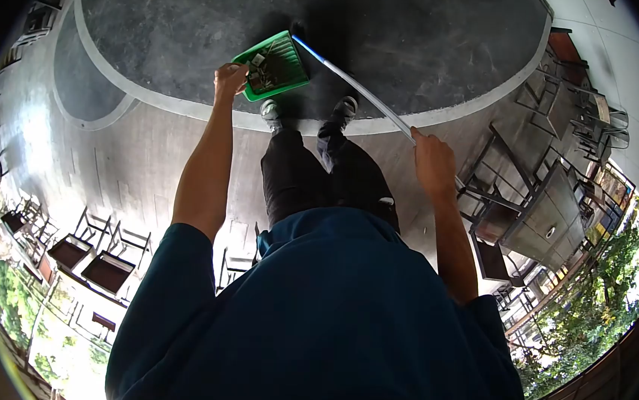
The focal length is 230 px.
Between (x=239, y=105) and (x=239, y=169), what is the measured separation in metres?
0.648

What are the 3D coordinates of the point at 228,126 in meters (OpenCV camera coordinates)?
(-0.156, -0.125, 0.362)

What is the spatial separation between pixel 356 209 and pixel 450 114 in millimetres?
1163

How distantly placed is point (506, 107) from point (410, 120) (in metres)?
1.292

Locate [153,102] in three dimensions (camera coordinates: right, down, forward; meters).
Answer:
(-0.953, -0.558, 0.993)

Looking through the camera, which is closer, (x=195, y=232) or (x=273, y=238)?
(x=195, y=232)

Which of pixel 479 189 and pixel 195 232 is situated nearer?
pixel 195 232

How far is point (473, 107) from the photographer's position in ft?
3.828

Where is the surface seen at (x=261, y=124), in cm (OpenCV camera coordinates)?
(-30.3, -39.0, 113.5)

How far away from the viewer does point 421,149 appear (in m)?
0.379

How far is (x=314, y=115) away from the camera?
1.166m

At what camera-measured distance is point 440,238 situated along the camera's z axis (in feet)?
1.149

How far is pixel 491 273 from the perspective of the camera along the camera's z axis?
169.3cm

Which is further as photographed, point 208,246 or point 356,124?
point 356,124

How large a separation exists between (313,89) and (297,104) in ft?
0.390

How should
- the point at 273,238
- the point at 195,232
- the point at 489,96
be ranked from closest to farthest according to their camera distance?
the point at 195,232 → the point at 273,238 → the point at 489,96

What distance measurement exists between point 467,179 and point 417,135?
1786 mm

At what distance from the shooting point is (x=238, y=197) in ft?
5.930

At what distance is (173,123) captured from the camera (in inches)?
55.23

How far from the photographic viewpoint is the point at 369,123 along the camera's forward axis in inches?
46.89

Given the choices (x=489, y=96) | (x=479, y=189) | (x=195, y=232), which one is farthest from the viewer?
(x=479, y=189)

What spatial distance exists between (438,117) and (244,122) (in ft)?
3.586

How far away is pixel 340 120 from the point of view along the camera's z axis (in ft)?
3.707
